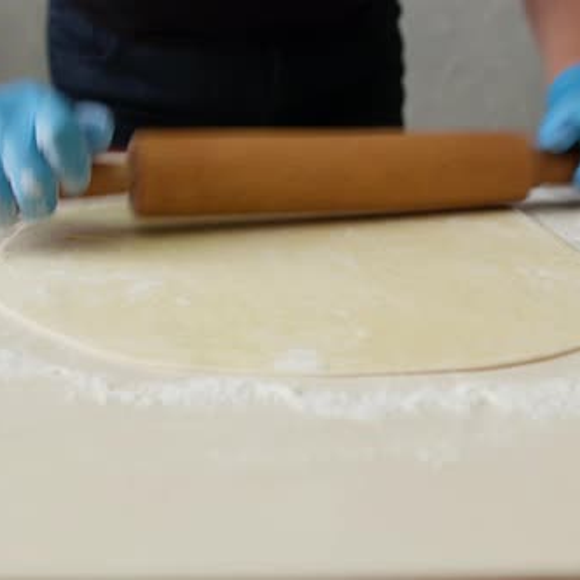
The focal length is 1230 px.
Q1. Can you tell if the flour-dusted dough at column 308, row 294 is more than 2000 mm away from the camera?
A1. No.

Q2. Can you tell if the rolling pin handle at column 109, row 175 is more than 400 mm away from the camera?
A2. Yes.

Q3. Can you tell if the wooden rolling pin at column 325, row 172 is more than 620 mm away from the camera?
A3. Yes.

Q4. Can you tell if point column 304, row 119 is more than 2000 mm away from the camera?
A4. No.

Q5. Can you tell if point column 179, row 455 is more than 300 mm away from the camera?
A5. Yes.

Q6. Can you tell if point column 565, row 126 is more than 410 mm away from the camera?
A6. Yes.

